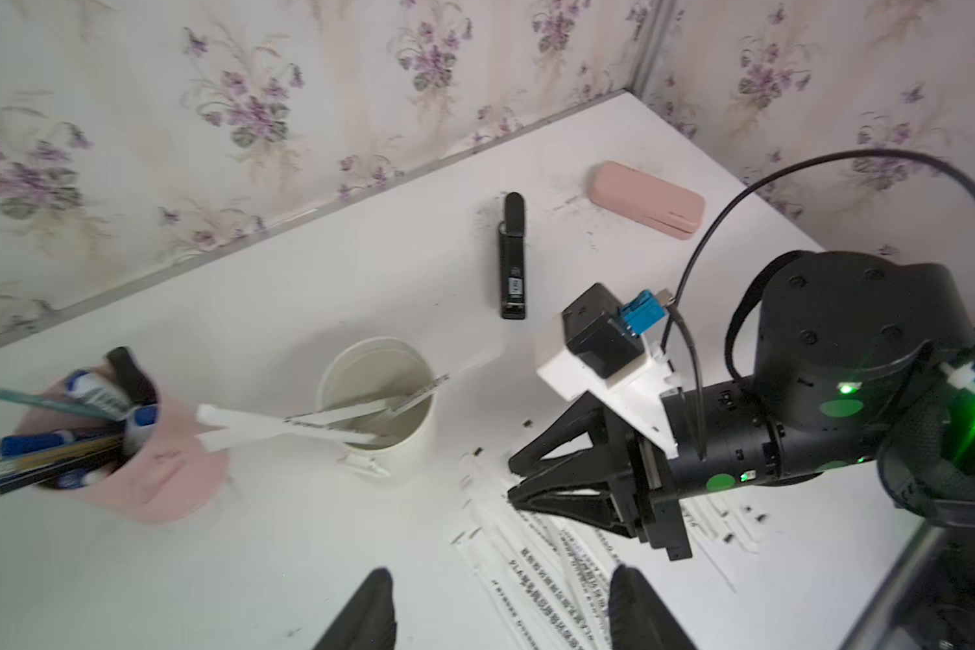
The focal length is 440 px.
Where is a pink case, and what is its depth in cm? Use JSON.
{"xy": [649, 199], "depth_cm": 62.9}
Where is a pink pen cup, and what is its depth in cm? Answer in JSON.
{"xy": [160, 472], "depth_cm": 33.4}
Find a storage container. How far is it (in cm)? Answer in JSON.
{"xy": [377, 409], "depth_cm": 38.8}
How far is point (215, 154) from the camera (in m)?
0.495
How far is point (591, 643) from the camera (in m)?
0.380
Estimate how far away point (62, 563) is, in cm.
36.7
